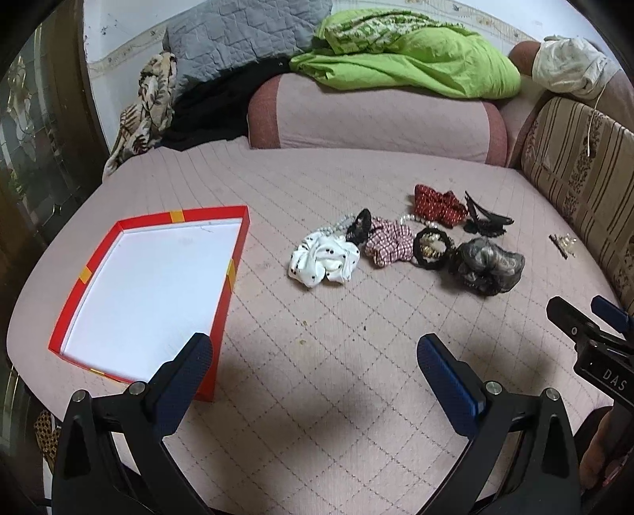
Compare the depth of the white dotted scrunchie at (323, 264) and the point at (370, 398). Which is farther?
The white dotted scrunchie at (323, 264)
State how much farther from the camera the red dotted scrunchie at (436, 206) is than the checked scrunchie at (386, 246). In mm, please. No need to be exact. Write numbers in words.
Sixty-four millimetres
Which has the larger depth value, the point at (304, 305) or the point at (128, 141)?
The point at (128, 141)
Compute the depth of the point at (213, 285) in camera coordinates. In mm, please. No need to be exact. Write numbers in words.
Two hundred sixty-eight millimetres
